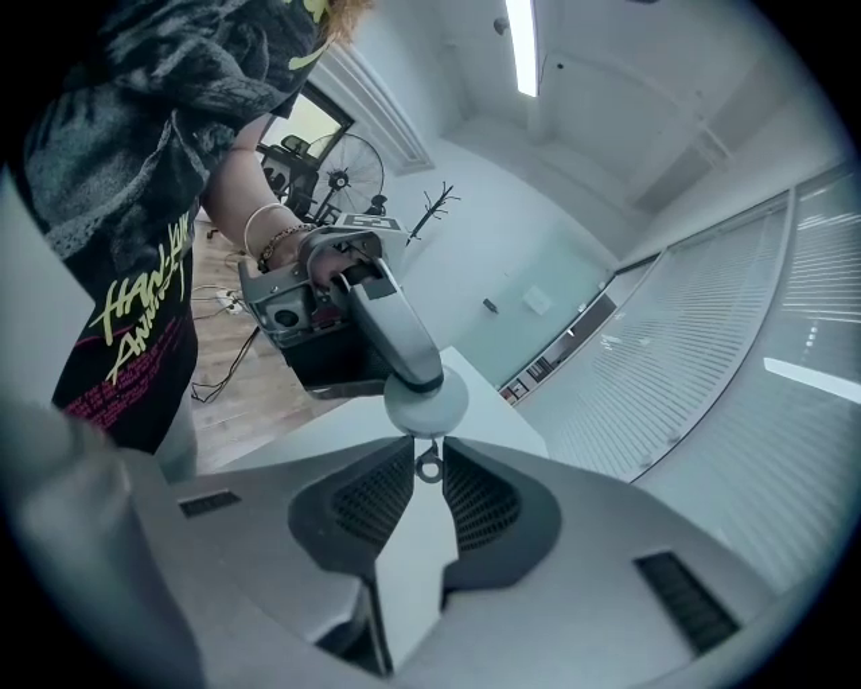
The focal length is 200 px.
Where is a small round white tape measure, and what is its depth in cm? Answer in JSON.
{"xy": [428, 399], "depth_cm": 11.7}
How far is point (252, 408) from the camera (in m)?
0.804
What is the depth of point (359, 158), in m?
2.113
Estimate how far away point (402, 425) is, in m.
0.109
